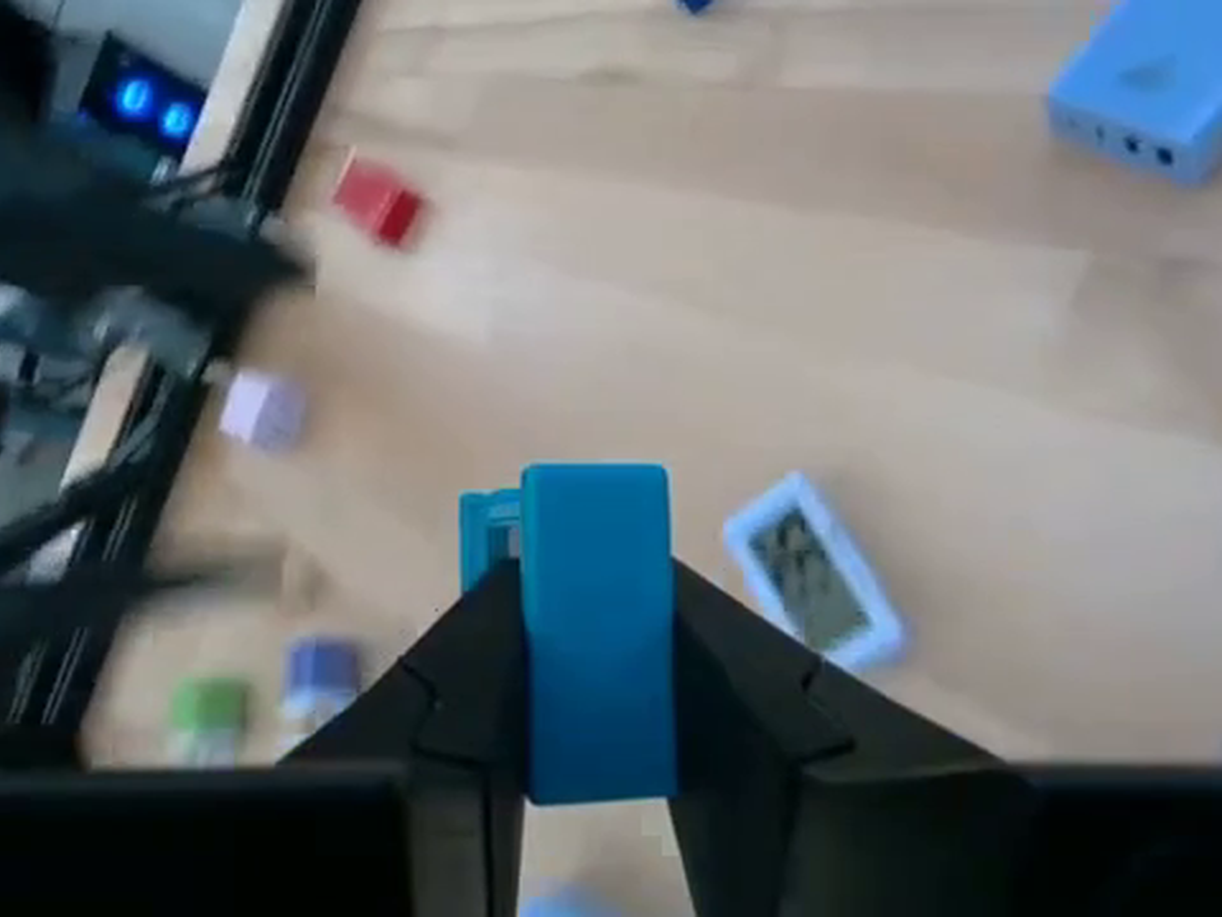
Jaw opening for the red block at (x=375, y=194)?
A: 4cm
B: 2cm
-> A
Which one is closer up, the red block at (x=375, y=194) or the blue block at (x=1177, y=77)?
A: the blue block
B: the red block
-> A
